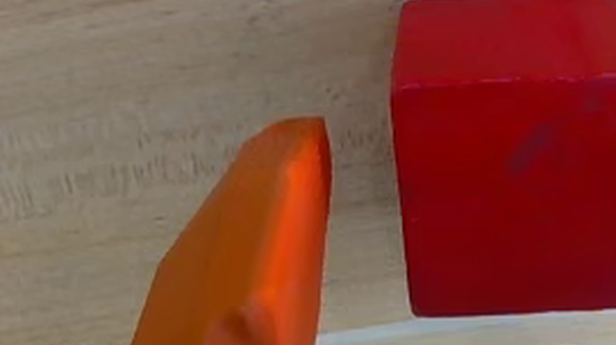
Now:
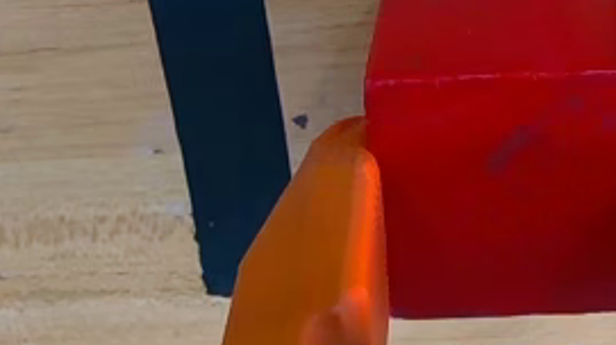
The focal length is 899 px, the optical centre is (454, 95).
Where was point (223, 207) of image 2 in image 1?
out of view
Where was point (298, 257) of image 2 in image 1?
on the gripper
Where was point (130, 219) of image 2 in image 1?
out of view
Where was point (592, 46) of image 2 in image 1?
moved
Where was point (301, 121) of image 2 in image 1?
out of view
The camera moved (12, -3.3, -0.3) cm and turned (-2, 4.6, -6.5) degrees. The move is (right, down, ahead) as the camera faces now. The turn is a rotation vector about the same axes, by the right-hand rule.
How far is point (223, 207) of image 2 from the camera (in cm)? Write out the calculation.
Match in image 1: out of view, so can't triangulate
Estimated depth ≈ 17.3 cm
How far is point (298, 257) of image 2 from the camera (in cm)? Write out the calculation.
Match in image 1: it moves with the camera, so can't triangulate
Estimated depth ≈ 10.6 cm
